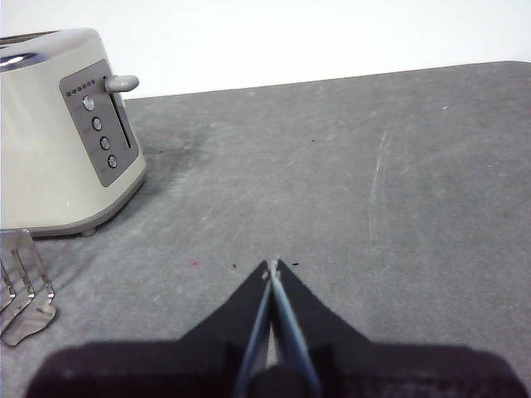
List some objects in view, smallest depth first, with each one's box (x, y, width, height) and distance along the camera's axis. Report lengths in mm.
- metal fork: [0, 230, 57, 117], 297 mm
- cream toaster: [0, 29, 146, 206], 345 mm

